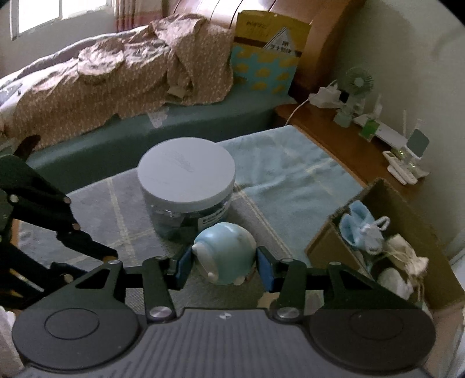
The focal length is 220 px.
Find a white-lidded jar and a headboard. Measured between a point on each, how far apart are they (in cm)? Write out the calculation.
White-lidded jar: at (186, 176), depth ≈ 20.3 cm
Headboard: at (330, 33), depth ≈ 52.5 cm
Offset across the image ≈ 68.4 cm
Depth offset = 52.5 - 20.3 = 32.2 cm
Distance = √(offset across the image² + depth offset²) = √(68.4² + 32.2²) = 75.6 cm
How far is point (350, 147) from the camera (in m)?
0.530
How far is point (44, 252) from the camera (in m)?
0.193
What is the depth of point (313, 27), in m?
0.558
